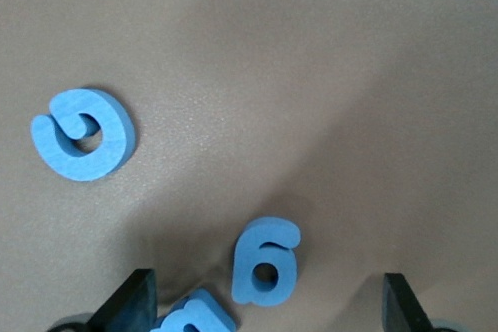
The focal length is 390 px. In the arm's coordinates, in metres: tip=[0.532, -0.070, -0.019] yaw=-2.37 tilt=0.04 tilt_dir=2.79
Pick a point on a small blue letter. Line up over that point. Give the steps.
Small blue letter: pixel (196, 325)
Spot straight below the gripper: (269, 291)
Error right in the picture ≈ -0.027 m
Error up in the picture ≈ -0.003 m
Picture right, in the arm's axes = (cos(yaw), sin(yaw)) = (cos(-2.37), sin(-2.37)) = (-0.717, -0.697)
Picture up, in the arm's axes = (-sin(yaw), cos(yaw)) = (0.697, -0.717)
Move = error right · picture right + error up · picture up = -0.027 · (-0.717, -0.697) + (-0.003) · (0.697, -0.717) = (0.017, 0.021) m
New position = tip + move = (0.532, -0.070) + (0.017, 0.021) = (0.549, -0.049) m
Distance to move = √(0.017² + 0.021²) = 0.027 m
Lined up before the move (within 0.02 m)? 0.027 ≥ 0.02, so no
